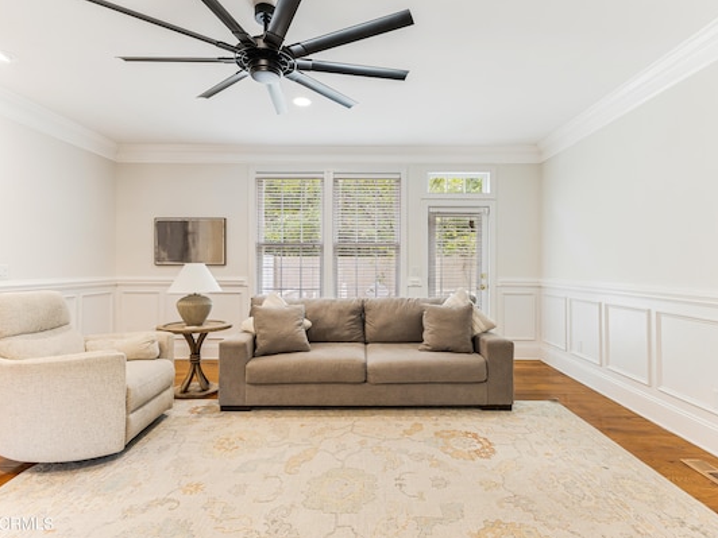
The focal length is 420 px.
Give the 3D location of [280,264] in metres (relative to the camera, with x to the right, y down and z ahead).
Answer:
(-0.99, -0.05, 5.28)

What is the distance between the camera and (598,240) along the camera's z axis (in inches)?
154

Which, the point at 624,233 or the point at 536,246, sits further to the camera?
the point at 536,246

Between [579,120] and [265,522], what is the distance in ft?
14.0

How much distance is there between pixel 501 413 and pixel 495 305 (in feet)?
6.71

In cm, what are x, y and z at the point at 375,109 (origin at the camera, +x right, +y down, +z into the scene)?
(16, -150, 391)

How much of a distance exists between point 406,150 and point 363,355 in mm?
2793

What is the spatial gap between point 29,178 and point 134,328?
2.03 metres

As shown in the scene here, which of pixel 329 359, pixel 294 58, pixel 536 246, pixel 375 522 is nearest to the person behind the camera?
pixel 375 522

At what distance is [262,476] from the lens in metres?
2.36

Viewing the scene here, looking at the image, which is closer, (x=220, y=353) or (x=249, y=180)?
(x=220, y=353)

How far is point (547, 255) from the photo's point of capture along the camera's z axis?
4968mm

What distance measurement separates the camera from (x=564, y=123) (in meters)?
4.28

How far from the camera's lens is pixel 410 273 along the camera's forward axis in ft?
17.0

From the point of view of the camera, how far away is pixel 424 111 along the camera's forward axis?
12.9ft

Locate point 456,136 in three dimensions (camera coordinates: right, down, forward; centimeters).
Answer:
(112, -151, 474)

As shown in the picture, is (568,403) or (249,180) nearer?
(568,403)

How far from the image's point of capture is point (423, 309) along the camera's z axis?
3940 mm

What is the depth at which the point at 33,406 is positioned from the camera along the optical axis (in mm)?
2406

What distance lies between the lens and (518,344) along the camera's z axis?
5146 millimetres

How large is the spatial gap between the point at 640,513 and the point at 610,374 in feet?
6.32

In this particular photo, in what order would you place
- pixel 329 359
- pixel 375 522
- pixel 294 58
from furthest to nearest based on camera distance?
pixel 329 359
pixel 294 58
pixel 375 522

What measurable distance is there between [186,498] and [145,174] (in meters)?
4.24
